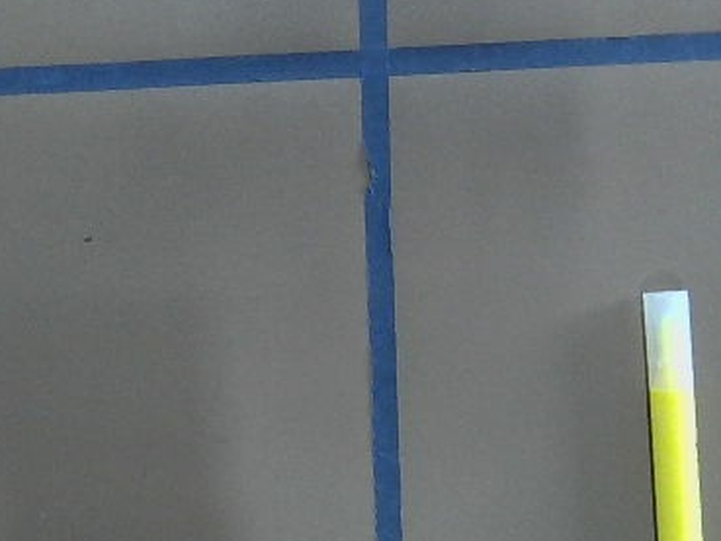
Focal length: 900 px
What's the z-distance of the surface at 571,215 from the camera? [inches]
13.5 inches
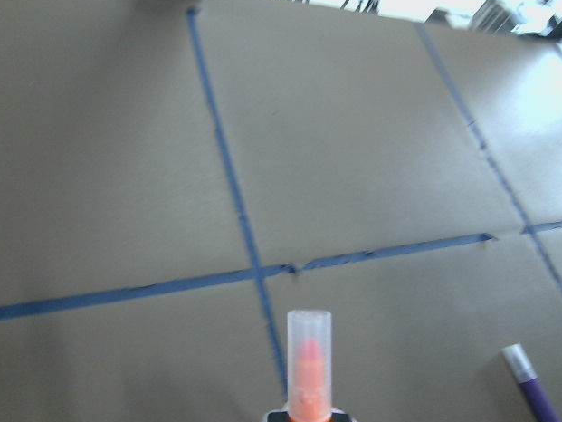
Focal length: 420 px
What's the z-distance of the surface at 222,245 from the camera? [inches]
15.2 inches
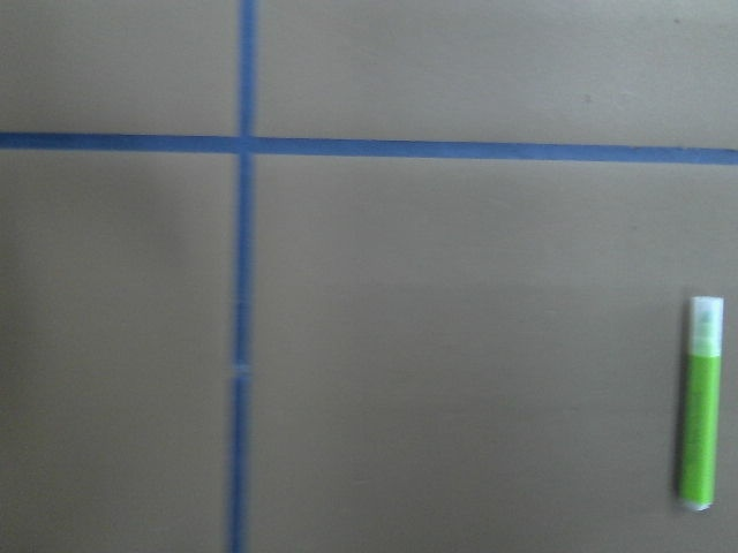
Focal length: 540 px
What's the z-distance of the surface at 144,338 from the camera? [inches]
12.5 inches
